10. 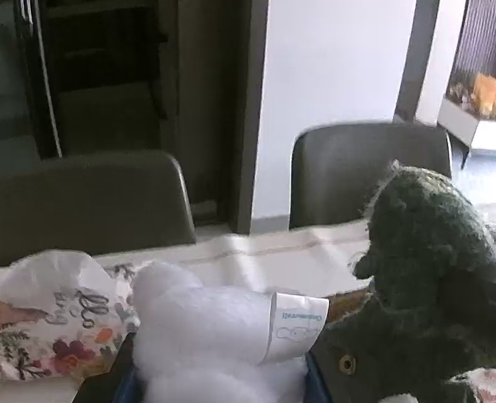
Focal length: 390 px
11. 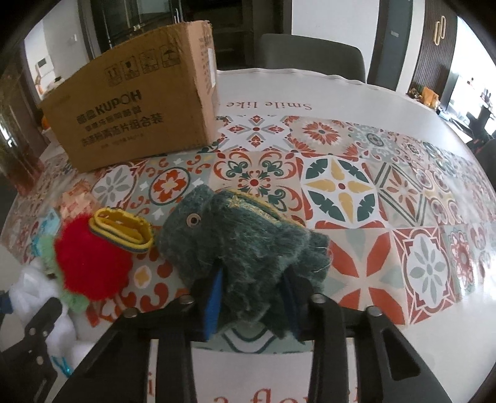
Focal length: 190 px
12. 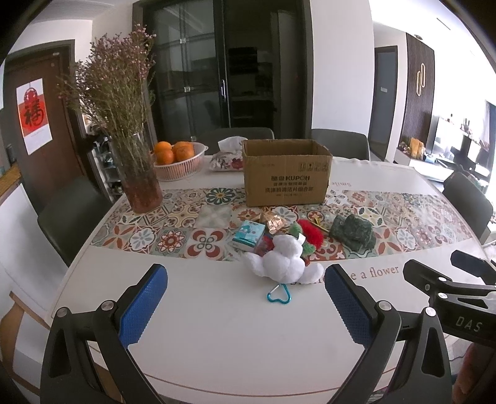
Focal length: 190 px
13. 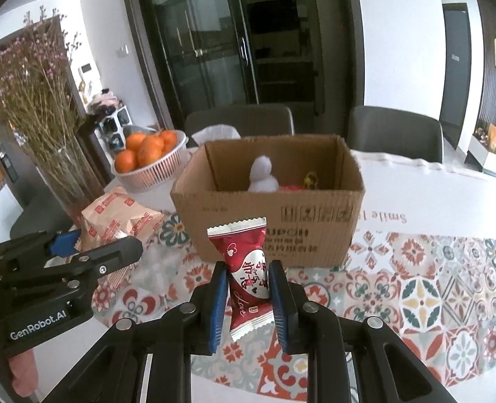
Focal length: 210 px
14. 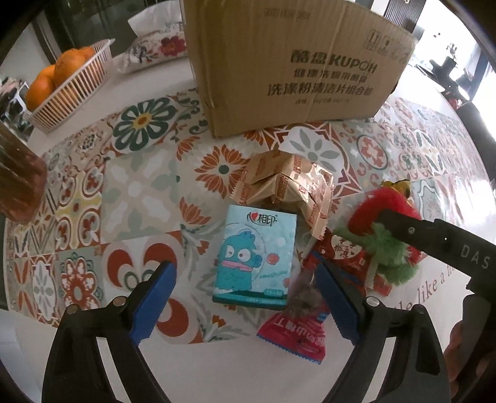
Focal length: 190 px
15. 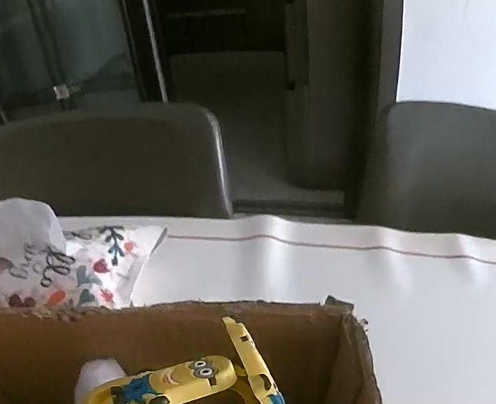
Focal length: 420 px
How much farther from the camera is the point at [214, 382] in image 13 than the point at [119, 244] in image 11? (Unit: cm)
8.1 cm.
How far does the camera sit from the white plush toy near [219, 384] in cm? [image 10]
8.4 cm.
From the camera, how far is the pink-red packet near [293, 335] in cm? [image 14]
11.7 cm.
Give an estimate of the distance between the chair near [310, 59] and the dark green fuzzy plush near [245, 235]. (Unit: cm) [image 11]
61.0 cm.
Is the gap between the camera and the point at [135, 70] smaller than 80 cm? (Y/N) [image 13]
N.
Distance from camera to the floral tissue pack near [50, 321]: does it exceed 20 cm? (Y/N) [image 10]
Y.
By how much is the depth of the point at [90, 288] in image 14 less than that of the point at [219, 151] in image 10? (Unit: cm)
154.3 cm.
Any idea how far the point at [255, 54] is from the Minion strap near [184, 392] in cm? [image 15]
312.7 cm.
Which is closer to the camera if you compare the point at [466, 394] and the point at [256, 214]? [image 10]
The point at [466, 394].
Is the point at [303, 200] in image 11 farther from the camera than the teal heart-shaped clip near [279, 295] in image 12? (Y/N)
N.
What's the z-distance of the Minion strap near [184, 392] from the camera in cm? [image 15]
9.8 cm.
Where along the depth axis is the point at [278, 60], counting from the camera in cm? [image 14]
10.7 cm.
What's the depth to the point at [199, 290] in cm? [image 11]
8.5 cm.
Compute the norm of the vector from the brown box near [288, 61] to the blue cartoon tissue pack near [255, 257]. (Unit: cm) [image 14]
14.8 cm.
